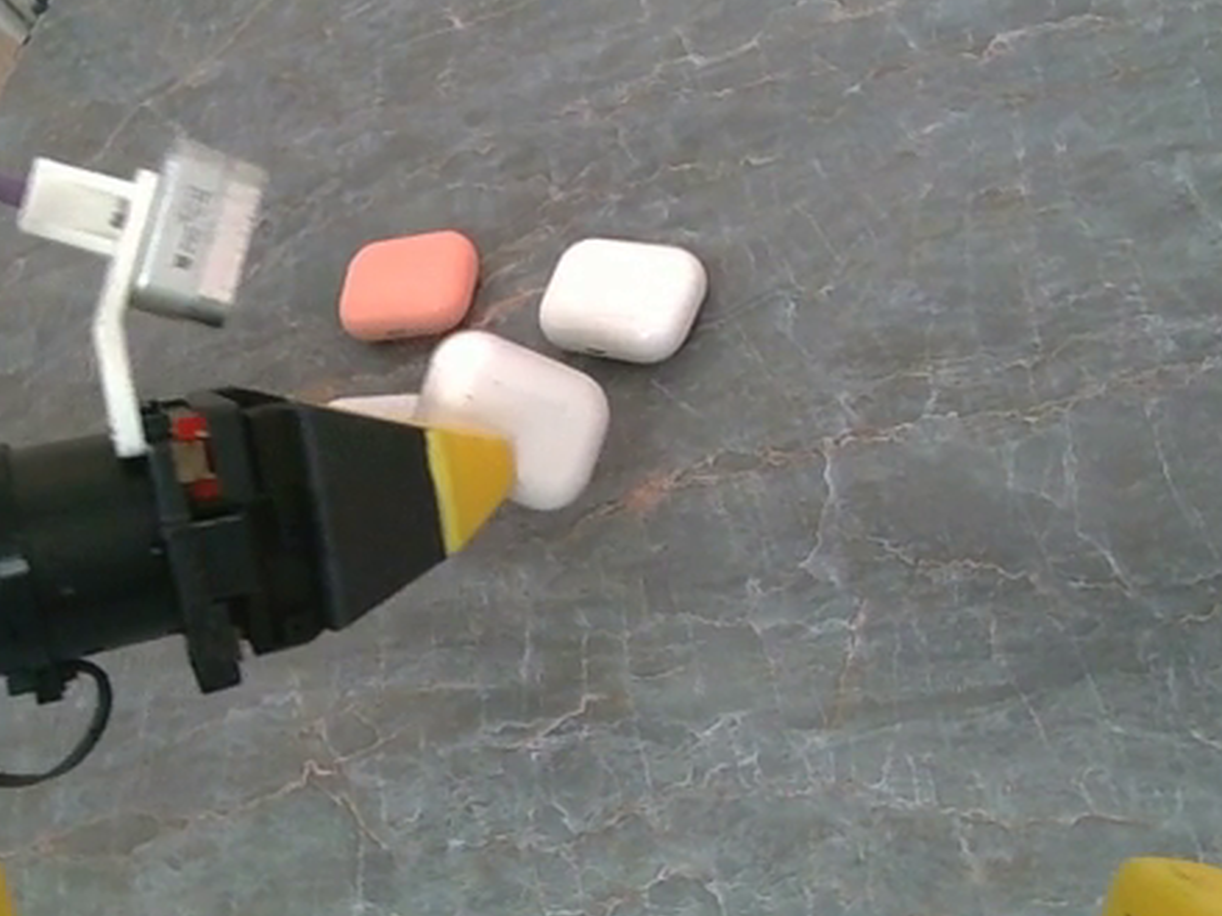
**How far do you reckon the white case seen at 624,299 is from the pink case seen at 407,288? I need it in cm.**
10.0 cm

